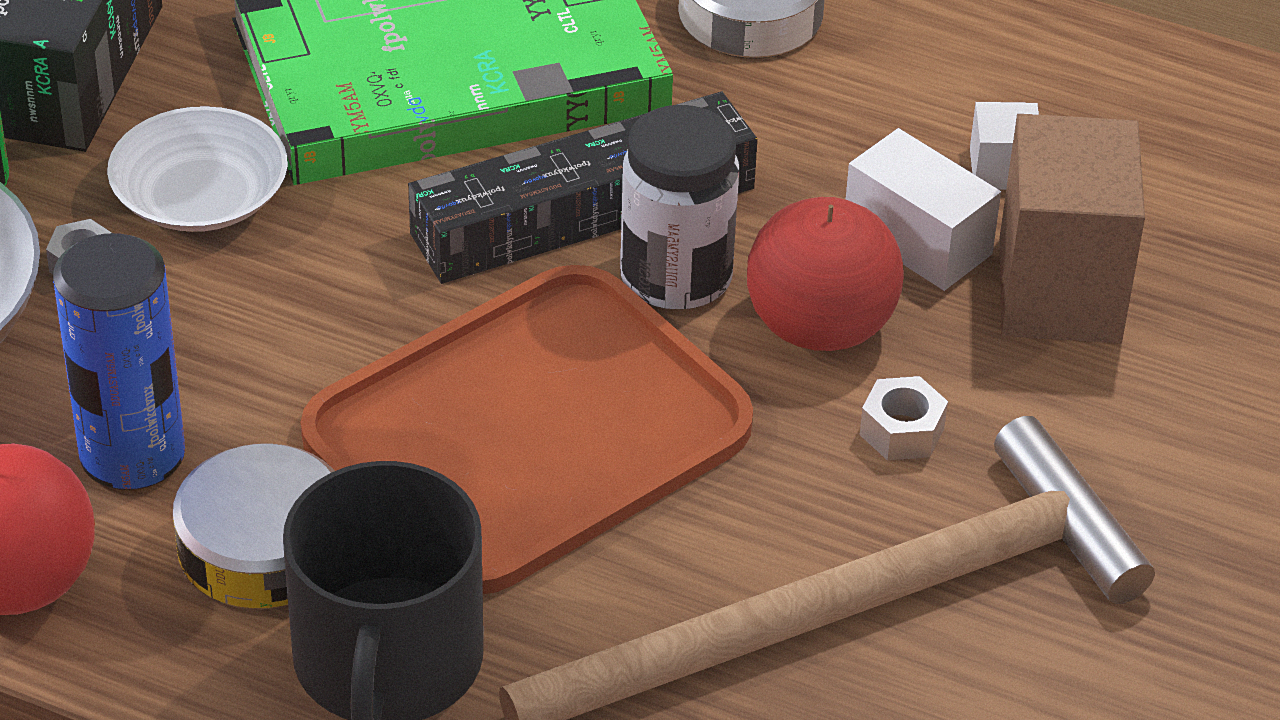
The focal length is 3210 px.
does the camera sit more than 8 feet from the block at (927,206) -> No.
Estimate how far from the lens the nut at (906,403) is. -> 5.4 feet.
Estimate how far from the lens the can at (241,521) is. -> 5.1 feet.
So how far away from us is the spot at pixel (693,276) in this picture? -> 5.5 feet.
What's the 3D distance the spot at pixel (677,183) to the block at (927,206)? -> 0.5 feet.
How much distance separates the camera from the box at (539,197)? -> 5.6 feet.
